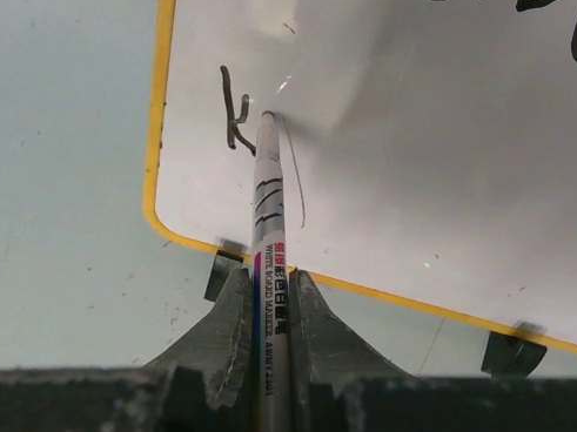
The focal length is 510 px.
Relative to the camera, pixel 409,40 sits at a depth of 164 mm.
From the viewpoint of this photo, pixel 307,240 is 229 mm away.
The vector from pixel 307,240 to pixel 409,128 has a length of 70 mm.
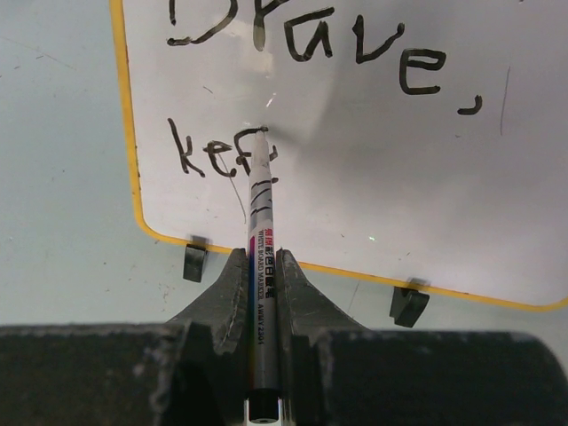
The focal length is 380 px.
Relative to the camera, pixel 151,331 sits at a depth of 35 mm.
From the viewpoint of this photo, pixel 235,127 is 194 mm away.
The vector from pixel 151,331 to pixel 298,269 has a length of 87 mm.
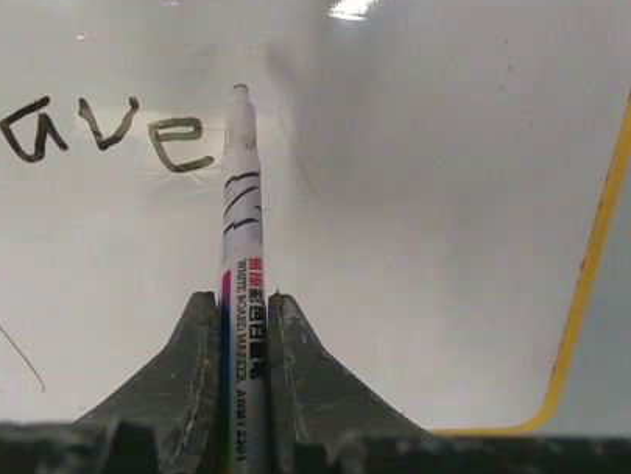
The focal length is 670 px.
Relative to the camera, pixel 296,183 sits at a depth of 237 mm.
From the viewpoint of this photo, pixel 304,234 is 248 mm away.
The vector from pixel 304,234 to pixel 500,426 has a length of 131 mm.
